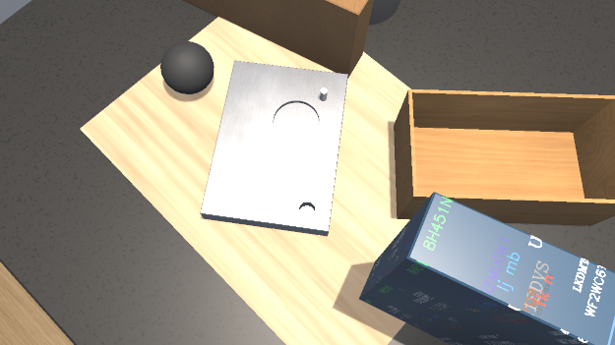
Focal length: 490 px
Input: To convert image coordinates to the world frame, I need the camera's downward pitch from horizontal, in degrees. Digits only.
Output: 70
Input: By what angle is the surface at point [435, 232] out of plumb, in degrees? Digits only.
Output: 90
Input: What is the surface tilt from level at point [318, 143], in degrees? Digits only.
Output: 0
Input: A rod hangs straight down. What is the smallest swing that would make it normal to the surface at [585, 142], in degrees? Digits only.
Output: 90
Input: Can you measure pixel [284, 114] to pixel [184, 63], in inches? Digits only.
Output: 3.2
